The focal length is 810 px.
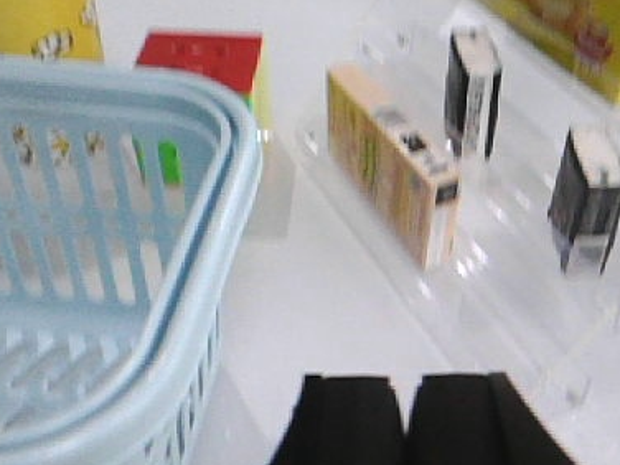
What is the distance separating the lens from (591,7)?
0.442m

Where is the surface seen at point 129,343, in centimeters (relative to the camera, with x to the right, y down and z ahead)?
(-11.0, 6.8, 51.6)

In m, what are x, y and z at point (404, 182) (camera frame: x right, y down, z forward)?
(0.063, -0.033, 0.535)

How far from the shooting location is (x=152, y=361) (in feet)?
0.941

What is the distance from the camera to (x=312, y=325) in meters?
0.533

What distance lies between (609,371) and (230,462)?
239 millimetres

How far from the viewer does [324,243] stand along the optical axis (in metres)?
0.587

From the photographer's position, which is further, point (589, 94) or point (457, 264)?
point (457, 264)

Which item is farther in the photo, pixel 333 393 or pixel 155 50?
pixel 155 50

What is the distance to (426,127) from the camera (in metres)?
0.549

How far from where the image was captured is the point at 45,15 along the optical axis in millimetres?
560

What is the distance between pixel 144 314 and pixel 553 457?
1.469 feet

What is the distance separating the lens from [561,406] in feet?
1.575

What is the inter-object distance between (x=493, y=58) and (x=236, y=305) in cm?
23.1

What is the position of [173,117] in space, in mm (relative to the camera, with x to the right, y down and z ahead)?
(-67, -57, 414)

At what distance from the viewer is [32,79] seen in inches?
16.43

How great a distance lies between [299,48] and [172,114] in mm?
385

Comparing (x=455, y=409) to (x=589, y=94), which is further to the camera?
(x=589, y=94)

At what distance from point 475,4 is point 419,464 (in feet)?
1.662

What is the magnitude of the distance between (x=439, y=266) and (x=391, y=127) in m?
0.103

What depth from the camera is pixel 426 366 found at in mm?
506

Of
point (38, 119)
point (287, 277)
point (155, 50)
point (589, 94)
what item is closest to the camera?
point (38, 119)

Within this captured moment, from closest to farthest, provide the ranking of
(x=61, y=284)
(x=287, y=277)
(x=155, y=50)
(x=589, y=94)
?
(x=589, y=94)
(x=61, y=284)
(x=287, y=277)
(x=155, y=50)
